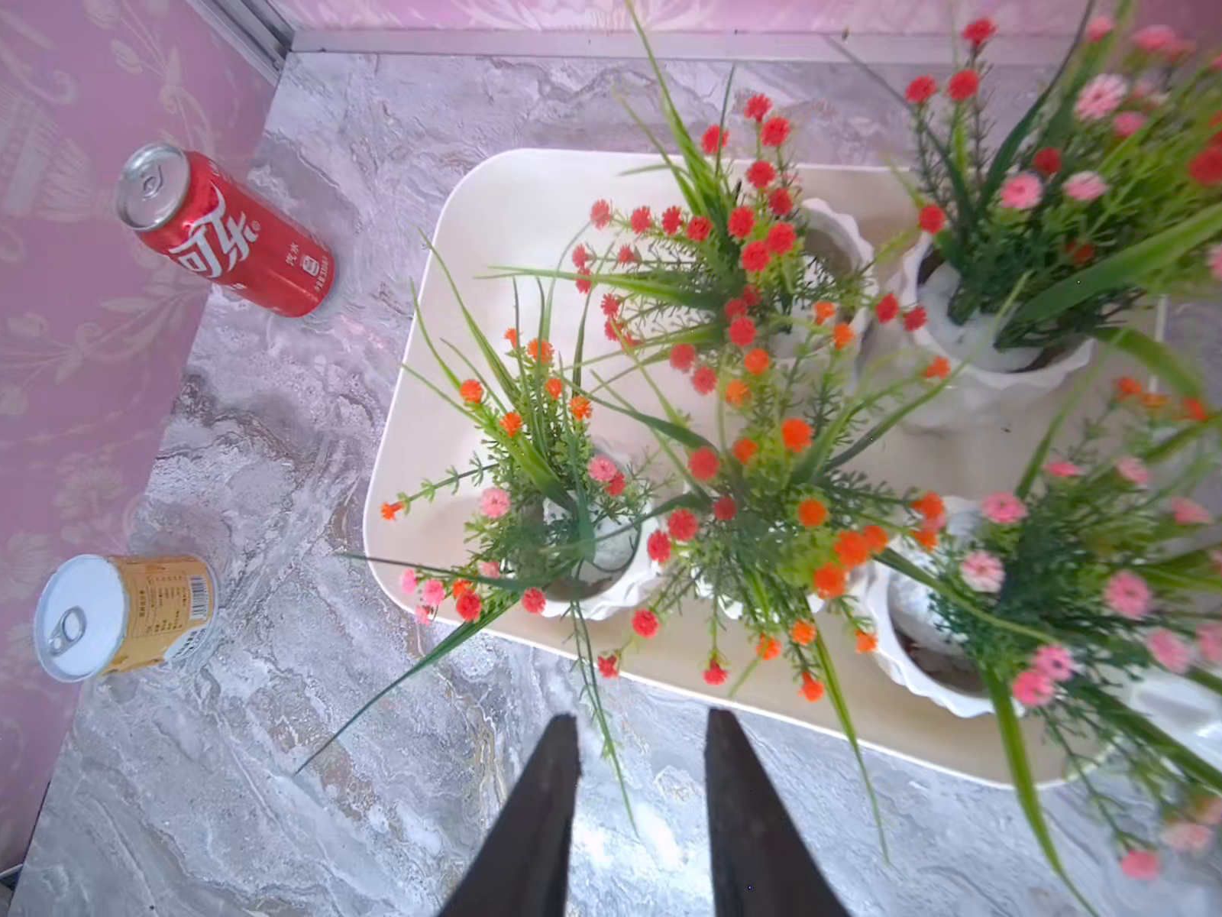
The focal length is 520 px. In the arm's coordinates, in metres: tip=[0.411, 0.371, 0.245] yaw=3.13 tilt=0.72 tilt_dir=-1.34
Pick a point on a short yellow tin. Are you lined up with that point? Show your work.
Short yellow tin: pixel (132, 614)
Spot straight below the gripper: (714, 631)
Offset right in the image ≈ -0.367 m
Offset up in the image ≈ 0.004 m
Image right, in the arm's axes = (cos(yaw), sin(yaw)) = (cos(3.13), sin(3.13)) = (-1.000, 0.012)
Image up, in the arm's axes = (-sin(yaw), cos(yaw)) = (-0.012, -1.000)
Move = offset right * image right + offset up * image up = -0.367 * (-1.000, 0.012) + 0.004 * (-0.012, -1.000) = (0.367, -0.008) m
Target = tip + move = (0.411, 0.371) + (0.367, -0.008) = (0.778, 0.363) m
Length of the move = sqrt(0.367^2 + (-0.008)^2) = 0.367 m
Lined up (within 0.02 m)? 0.367 >= 0.02, so no
